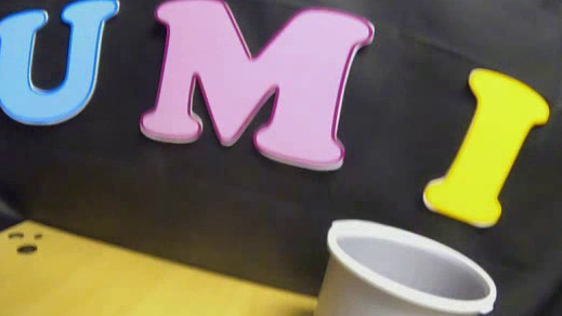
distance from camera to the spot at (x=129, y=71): 56 cm.
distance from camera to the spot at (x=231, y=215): 61 cm.
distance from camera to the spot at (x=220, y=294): 62 cm.
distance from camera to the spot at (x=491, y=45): 46 cm.
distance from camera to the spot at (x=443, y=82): 50 cm.
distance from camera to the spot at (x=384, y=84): 52 cm.
